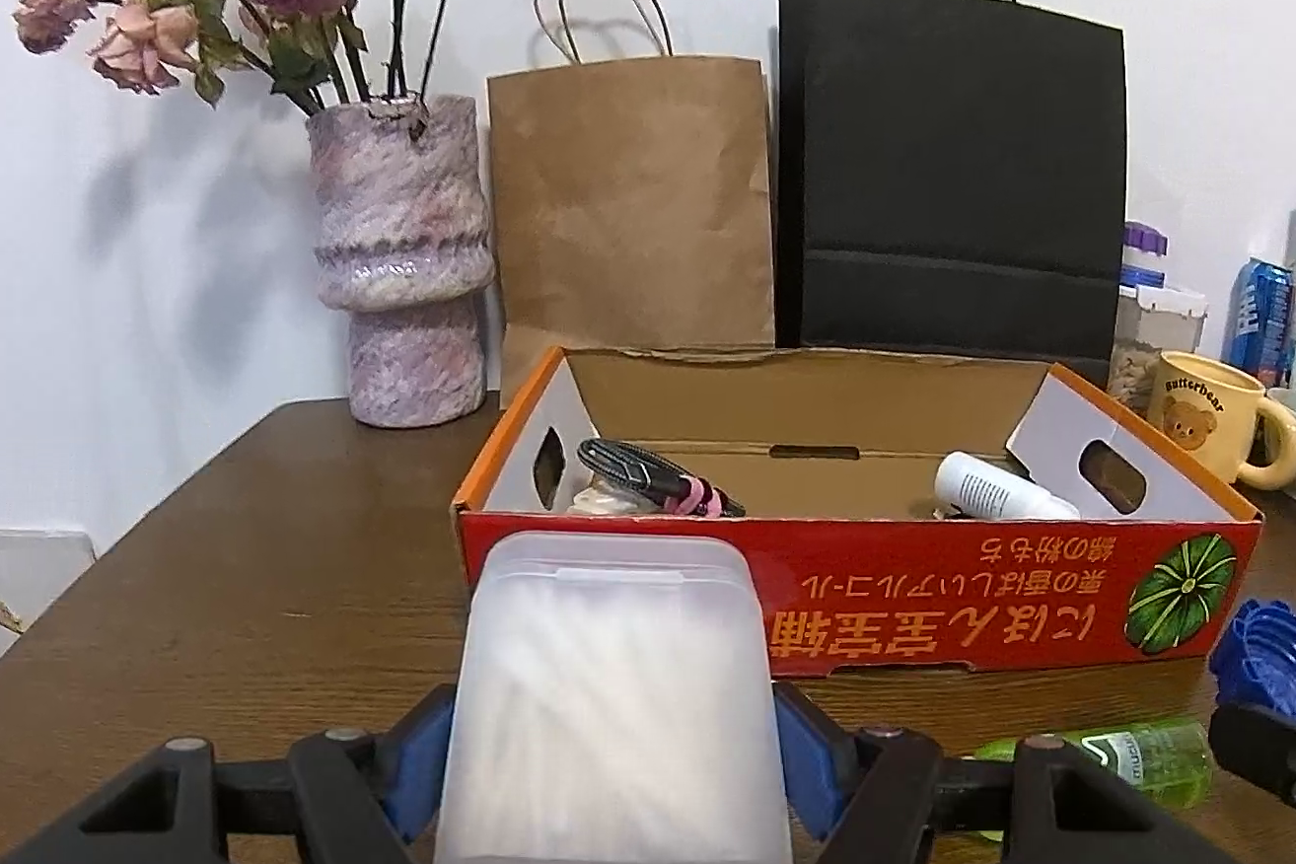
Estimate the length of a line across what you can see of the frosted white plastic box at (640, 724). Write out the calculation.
Physical size ≈ 5.5 cm
Opposite edges: (453, 726), (774, 724)
Apparent size = sqrt((774 - 453)^2 + (726 - 724)^2) = 321 px
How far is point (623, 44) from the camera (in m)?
0.50
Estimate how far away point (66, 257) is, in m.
0.59
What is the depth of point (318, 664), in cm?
29.0
